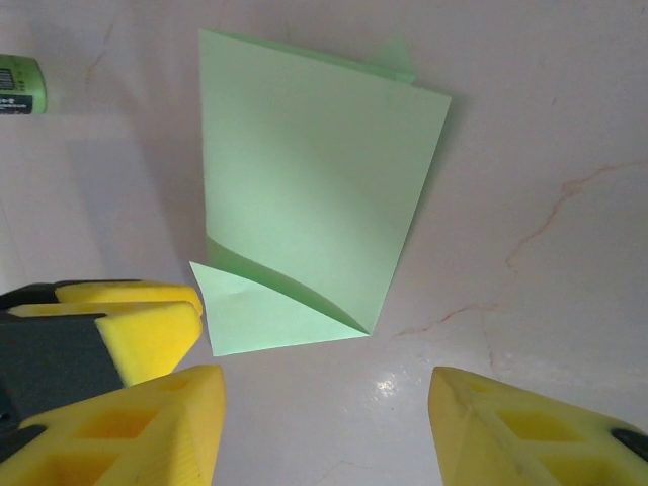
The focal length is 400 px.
Q1. Left or right: where is the green bottle seen at (17, 85) relative to the jaws?
A. left B. right
A1. A

Q2. What's the along-axis gap between the gripper tips and the green bottle seen at (17, 85)?
A. 61.9 centimeters B. 28.9 centimeters C. 42.3 centimeters
A2. B

Q3. Should the gripper go up or down in the onboard camera view so it's aimed squarely at the green bottle seen at (17, 85)?
A. down B. up
A3. B

